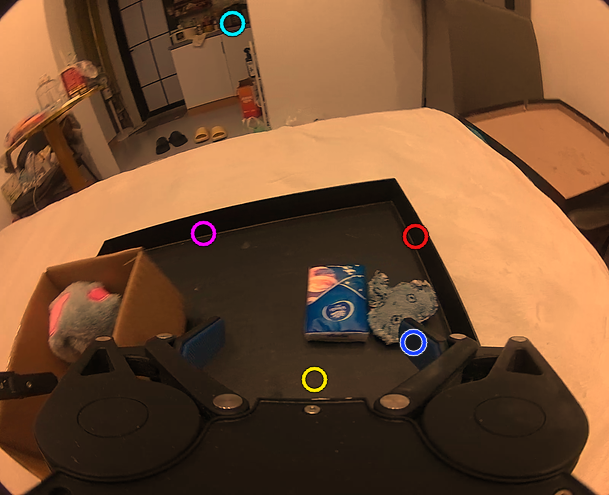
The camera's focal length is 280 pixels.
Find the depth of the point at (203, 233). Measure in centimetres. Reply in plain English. Estimated at 34 centimeters.
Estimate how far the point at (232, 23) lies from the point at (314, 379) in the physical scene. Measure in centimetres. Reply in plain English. 289 centimeters
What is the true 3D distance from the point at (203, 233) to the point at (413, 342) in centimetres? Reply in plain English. Around 30 centimeters, point to point.
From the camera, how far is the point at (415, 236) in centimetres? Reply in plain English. Close to 29 centimeters.
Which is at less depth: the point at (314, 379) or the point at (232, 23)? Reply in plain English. The point at (314, 379).
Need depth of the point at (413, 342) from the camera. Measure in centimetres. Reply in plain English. I'd say 11 centimeters.
